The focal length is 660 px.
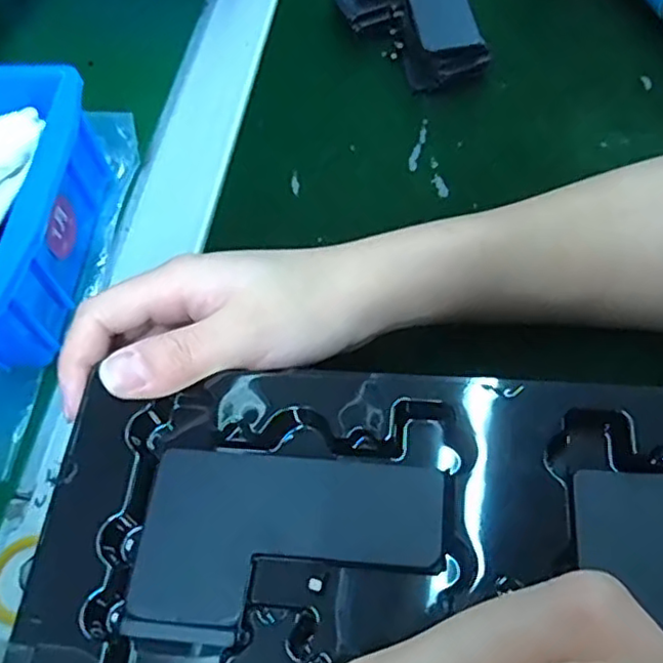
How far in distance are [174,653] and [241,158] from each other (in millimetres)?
252

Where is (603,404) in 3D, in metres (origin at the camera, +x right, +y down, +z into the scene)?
(0.090, 0.024, 0.214)

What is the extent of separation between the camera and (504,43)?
38.6cm

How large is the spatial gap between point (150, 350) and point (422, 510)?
104mm

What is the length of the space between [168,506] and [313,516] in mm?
48

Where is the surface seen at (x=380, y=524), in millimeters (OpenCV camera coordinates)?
(16, 62, 211)

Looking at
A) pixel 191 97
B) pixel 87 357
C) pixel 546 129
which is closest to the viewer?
pixel 87 357

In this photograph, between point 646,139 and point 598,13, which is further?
point 598,13

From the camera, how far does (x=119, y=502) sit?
216 millimetres

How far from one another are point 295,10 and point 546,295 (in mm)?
260

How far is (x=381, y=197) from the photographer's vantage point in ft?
1.137

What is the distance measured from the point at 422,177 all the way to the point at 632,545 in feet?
0.706

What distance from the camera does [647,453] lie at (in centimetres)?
20.6

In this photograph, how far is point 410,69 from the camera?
0.382 metres

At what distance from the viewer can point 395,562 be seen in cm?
20.3

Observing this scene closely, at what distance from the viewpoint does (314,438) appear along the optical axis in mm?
226

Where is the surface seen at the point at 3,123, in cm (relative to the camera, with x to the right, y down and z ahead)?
(-14.9, -9.5, 30.9)

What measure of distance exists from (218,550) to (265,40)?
0.309 m

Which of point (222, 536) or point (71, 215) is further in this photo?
point (71, 215)

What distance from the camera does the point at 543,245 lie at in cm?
25.1

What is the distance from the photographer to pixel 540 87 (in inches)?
14.55

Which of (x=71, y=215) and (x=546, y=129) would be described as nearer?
(x=71, y=215)

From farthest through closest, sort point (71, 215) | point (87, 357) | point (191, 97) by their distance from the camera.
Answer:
point (191, 97) → point (71, 215) → point (87, 357)
